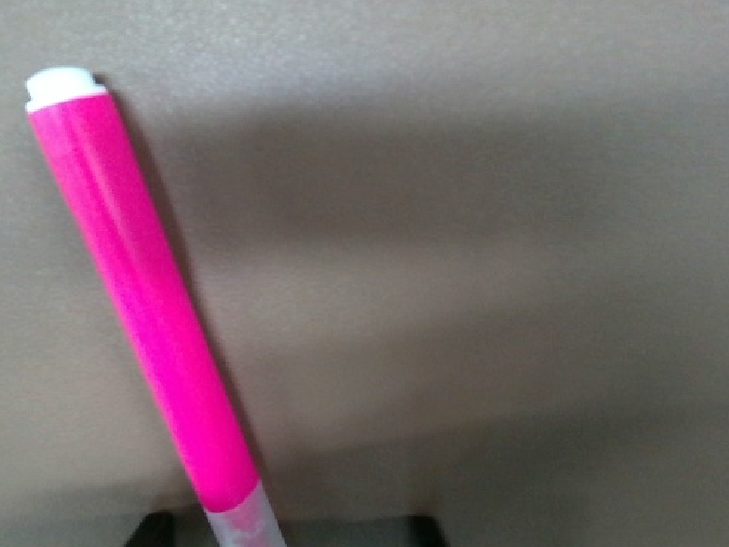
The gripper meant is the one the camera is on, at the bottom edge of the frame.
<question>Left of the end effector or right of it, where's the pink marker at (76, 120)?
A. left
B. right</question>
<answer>A. left</answer>
